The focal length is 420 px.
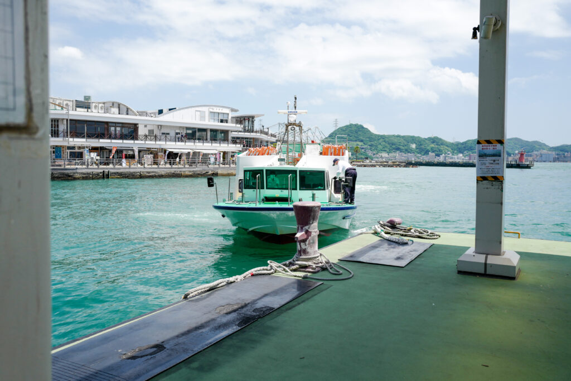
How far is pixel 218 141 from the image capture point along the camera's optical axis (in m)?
66.2

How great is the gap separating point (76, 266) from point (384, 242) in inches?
340

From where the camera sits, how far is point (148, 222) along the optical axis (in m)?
20.0

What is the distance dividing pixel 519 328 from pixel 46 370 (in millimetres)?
4504

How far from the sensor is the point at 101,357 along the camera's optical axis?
12.4 ft

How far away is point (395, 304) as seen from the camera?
207 inches

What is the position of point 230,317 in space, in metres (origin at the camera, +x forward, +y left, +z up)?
(4.75, 0.62, -1.43)

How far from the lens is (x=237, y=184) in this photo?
53.0ft

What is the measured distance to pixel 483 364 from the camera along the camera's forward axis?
3.64 metres

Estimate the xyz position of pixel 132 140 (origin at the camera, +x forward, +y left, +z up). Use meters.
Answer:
(56.81, 20.49, 6.74)

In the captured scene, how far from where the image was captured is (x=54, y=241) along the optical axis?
15.5 metres

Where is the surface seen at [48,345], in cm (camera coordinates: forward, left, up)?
(150, 84, -55)

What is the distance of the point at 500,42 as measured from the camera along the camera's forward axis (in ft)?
20.9

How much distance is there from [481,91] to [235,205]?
9.09 metres

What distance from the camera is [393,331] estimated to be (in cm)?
438

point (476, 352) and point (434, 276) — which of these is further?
point (434, 276)

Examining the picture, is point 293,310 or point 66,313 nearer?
point 293,310

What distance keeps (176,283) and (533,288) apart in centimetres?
772

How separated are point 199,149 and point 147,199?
109 feet

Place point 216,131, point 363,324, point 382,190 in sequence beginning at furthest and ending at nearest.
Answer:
point 216,131
point 382,190
point 363,324

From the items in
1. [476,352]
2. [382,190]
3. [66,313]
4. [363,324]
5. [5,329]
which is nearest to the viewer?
[5,329]

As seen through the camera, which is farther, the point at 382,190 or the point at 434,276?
the point at 382,190

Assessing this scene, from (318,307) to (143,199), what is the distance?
87.6 feet
